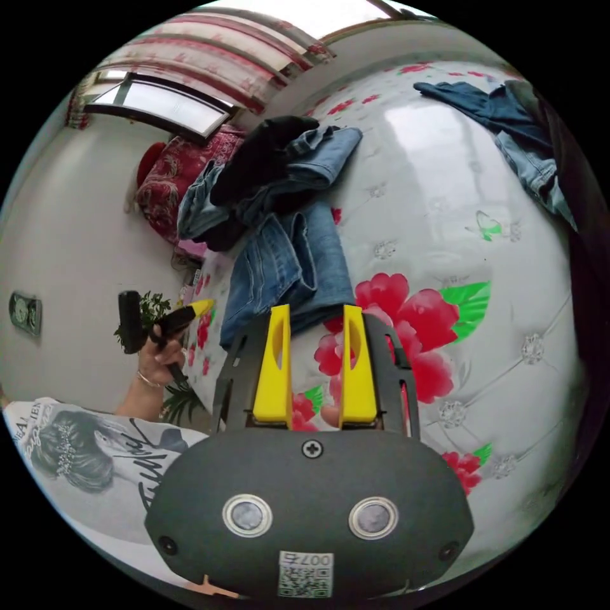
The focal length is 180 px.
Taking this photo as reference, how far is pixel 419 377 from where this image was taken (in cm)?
15.3

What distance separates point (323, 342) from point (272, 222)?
24.9 centimetres

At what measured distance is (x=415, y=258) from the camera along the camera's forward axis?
7.20 inches

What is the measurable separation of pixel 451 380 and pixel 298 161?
1.298 ft

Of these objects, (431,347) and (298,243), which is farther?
(298,243)

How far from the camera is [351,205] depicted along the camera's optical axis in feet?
0.90

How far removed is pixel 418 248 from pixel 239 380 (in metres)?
0.22

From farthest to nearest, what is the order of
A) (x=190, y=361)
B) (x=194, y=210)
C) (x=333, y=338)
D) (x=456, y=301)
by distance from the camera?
(x=190, y=361) > (x=194, y=210) > (x=333, y=338) > (x=456, y=301)

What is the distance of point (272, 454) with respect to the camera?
4.2 centimetres

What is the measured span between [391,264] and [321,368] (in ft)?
0.54

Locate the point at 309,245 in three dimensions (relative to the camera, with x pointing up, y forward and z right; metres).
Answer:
(0.102, 0.268, 0.005)

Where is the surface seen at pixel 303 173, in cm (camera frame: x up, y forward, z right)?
(24.9, 27.0, -0.5)

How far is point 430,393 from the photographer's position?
0.14 m

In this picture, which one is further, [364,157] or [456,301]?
[364,157]

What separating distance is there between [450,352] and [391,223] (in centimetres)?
17.9

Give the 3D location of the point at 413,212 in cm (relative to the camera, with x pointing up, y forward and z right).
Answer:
(13.1, 19.2, 14.2)

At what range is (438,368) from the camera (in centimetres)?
14.3

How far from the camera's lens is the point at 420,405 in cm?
14.3

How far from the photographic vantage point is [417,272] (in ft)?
0.59

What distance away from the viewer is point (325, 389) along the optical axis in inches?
8.75

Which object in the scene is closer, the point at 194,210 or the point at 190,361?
the point at 194,210

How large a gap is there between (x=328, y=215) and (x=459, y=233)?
202 mm

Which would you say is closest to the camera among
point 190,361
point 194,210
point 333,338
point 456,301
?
point 456,301
